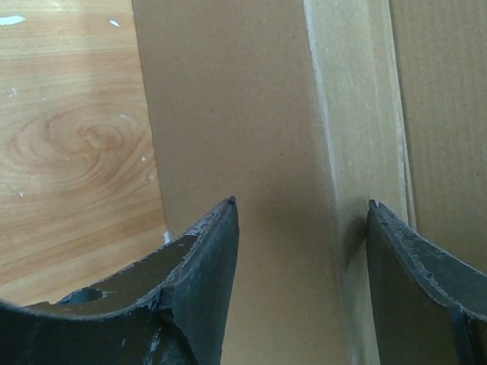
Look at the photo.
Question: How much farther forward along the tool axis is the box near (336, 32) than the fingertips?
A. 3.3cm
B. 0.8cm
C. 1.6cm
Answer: A

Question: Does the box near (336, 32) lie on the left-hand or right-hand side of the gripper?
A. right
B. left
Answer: A

